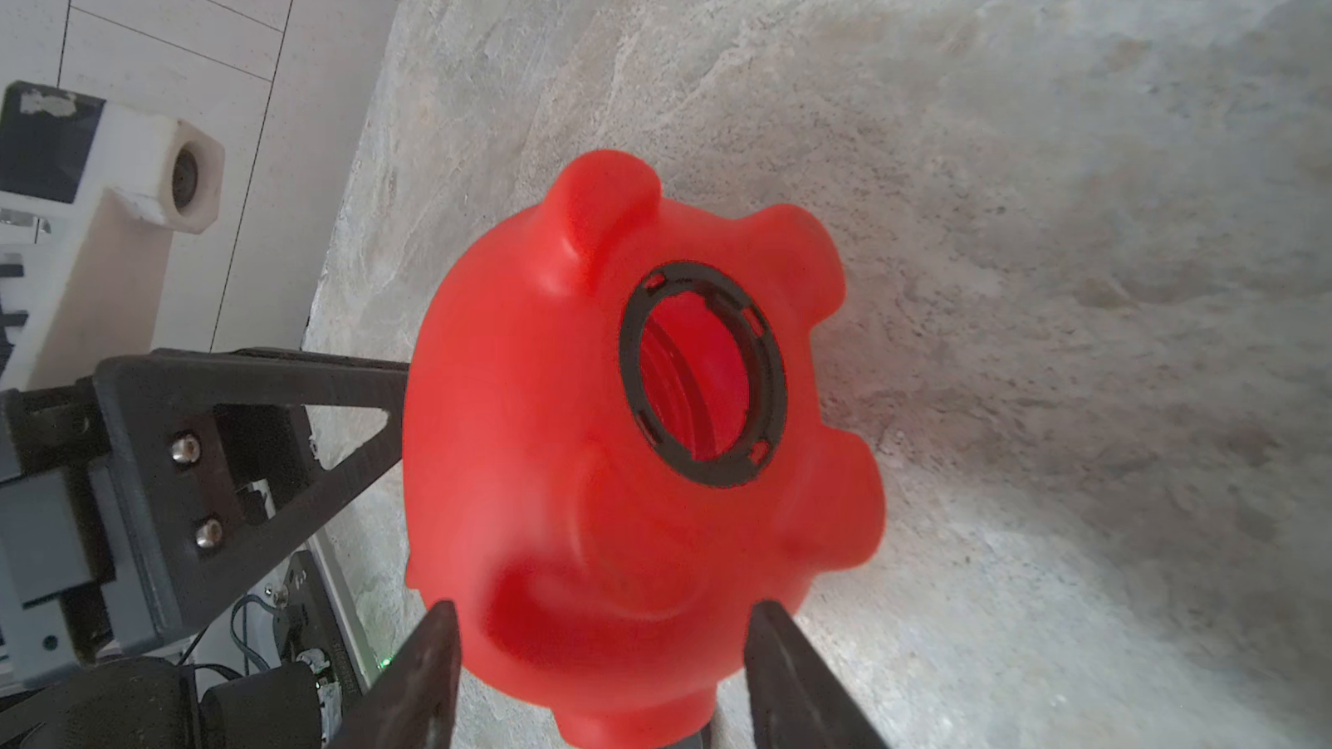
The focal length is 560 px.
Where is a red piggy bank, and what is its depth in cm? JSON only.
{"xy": [636, 489], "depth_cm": 9.2}
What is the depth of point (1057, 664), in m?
0.123
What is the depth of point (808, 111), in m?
0.178
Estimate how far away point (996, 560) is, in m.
0.133
